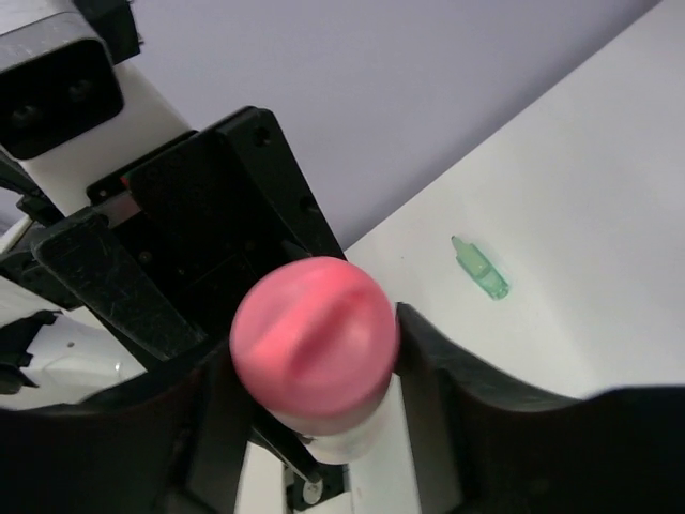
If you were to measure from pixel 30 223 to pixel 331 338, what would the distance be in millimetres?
303

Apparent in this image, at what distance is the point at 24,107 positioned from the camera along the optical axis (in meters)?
0.131

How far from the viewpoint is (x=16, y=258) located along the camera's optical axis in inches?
10.35

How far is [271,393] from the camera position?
10.3cm

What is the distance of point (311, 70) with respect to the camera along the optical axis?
524mm

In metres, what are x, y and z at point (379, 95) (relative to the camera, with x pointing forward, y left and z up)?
(0.551, -0.045, 0.214)

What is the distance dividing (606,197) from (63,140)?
437 mm

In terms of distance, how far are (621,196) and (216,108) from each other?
47.2 cm

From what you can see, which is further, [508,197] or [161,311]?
[508,197]

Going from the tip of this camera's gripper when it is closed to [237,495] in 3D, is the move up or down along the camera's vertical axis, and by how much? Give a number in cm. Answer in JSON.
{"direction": "down", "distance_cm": 4.5}

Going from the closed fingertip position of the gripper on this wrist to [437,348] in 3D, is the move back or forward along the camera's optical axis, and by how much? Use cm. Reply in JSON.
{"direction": "back", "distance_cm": 4.7}

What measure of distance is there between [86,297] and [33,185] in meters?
0.130

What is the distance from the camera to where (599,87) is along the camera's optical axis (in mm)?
484

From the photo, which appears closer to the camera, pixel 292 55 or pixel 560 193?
pixel 560 193

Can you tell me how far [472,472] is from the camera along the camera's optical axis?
6.7cm

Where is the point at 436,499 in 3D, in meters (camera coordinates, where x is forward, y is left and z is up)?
(0.092, -0.020, -0.052)

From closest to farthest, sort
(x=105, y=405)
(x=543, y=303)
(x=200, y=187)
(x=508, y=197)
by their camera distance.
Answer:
(x=105, y=405)
(x=200, y=187)
(x=543, y=303)
(x=508, y=197)

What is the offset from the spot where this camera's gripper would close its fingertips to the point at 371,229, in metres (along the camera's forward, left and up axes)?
(0.545, -0.050, 0.069)

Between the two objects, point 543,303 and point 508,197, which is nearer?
point 543,303

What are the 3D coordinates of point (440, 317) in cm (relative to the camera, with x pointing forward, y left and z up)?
(47.7, -10.8, -6.5)

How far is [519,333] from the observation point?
397mm

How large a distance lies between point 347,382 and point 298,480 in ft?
1.505

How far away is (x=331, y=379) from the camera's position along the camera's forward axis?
104mm

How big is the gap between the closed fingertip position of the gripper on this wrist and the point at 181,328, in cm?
5.5

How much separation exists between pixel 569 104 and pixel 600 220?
18.6 cm

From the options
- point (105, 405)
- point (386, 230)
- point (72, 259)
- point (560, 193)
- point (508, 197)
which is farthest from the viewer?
point (386, 230)

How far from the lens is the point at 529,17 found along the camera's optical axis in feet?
1.650
